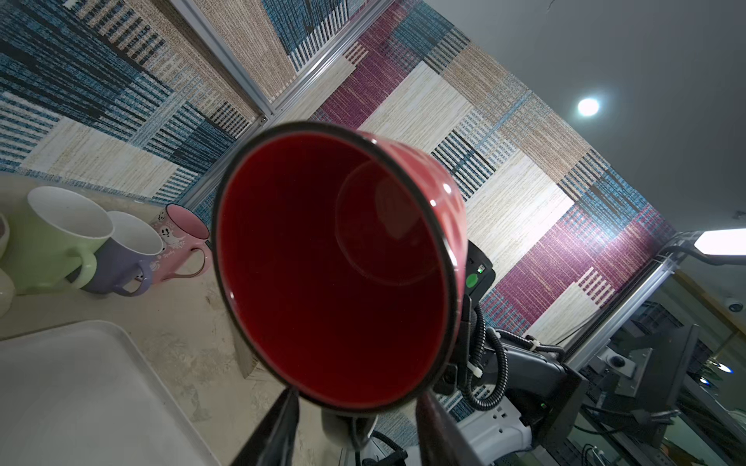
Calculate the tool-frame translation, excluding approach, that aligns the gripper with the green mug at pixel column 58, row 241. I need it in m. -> left by 0.352 and down by 0.065
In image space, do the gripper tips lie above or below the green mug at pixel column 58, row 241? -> below
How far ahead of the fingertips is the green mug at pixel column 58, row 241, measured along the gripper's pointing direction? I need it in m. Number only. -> 0.201
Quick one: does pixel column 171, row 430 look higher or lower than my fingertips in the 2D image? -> lower
